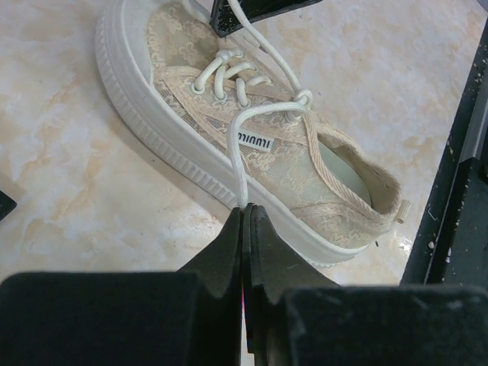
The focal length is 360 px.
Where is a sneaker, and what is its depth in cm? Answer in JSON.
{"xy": [206, 104], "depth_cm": 22.4}
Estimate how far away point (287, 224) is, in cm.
23.1
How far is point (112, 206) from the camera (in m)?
0.227
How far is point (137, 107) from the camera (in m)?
0.231
